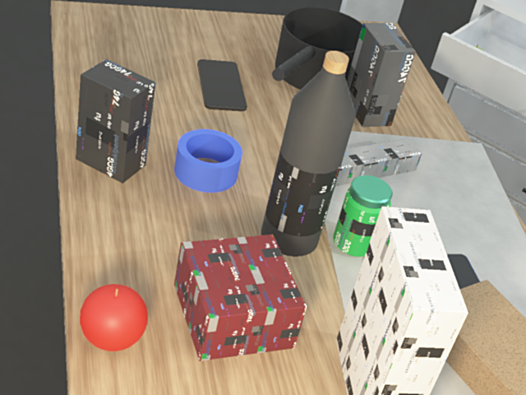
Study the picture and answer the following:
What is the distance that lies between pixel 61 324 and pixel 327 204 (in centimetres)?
87.9

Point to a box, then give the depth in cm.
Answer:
(379, 160), 144.0 cm

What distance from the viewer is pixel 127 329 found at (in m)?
1.044

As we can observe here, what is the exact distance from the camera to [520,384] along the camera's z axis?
1.089 metres

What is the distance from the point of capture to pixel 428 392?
3.242 feet

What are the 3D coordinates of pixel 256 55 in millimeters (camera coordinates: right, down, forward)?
(-14, -278, 1714)

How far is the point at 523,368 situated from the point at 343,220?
1.071ft

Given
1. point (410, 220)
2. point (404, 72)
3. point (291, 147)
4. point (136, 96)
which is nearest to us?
point (410, 220)

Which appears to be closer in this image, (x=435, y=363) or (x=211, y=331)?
(x=435, y=363)

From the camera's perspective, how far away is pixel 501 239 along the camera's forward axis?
1.400m

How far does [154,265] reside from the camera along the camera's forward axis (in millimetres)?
1215

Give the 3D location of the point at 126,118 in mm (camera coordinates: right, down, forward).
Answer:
(-198, -114, 1267)

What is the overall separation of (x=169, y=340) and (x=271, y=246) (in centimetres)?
18.3

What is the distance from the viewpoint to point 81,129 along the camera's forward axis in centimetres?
132.4

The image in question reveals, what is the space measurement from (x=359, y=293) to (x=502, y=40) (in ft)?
4.537

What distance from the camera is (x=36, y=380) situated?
1770 millimetres

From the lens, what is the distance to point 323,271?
126.7 cm

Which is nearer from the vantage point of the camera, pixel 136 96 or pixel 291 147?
pixel 291 147
